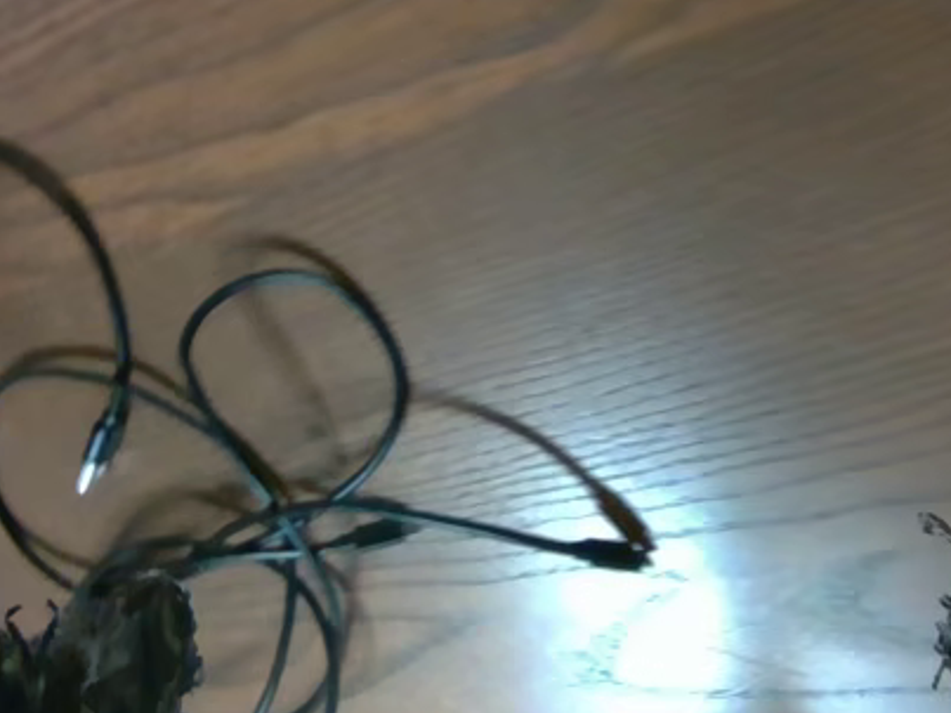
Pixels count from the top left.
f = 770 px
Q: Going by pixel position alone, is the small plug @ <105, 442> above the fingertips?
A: yes
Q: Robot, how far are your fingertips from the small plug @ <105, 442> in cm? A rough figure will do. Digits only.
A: 29
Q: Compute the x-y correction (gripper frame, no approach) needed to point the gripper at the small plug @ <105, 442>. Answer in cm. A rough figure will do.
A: 19 to the left, 9 down
